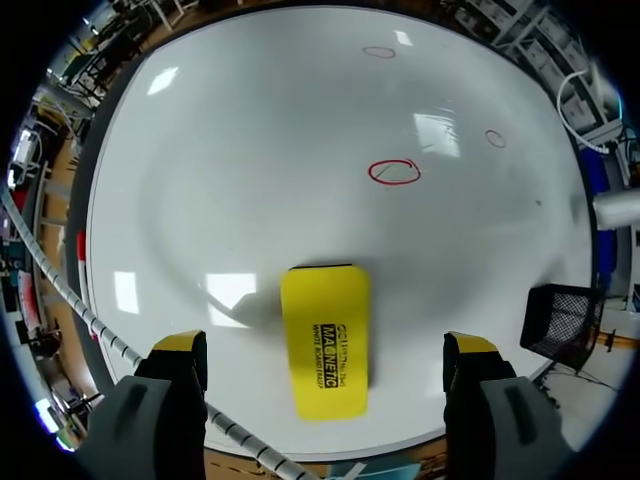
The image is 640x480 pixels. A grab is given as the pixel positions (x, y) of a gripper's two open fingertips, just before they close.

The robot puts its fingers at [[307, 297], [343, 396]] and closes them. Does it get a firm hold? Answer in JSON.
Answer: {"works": false, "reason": "too_narrow"}

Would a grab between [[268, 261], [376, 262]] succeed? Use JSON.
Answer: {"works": false, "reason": "off_balance"}

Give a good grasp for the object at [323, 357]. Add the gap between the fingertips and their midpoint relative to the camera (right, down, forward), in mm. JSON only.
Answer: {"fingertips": [[274, 344], [377, 339]], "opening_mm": 70, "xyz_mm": [1, 66, 131]}

